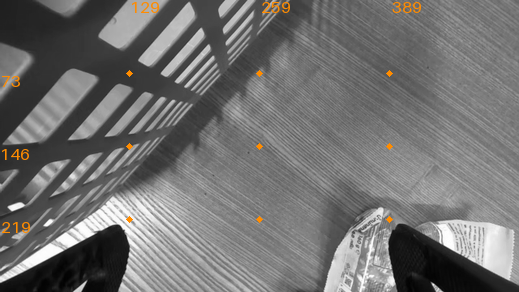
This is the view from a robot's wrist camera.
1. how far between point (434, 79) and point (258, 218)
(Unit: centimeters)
24.4
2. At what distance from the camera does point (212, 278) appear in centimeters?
29.1
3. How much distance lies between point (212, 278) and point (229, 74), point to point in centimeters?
22.5
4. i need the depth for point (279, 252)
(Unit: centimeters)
28.9
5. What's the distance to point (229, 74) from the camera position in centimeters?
28.4
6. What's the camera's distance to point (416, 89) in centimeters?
28.3
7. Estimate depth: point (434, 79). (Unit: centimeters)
28.3
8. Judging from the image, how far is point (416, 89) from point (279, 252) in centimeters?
23.1
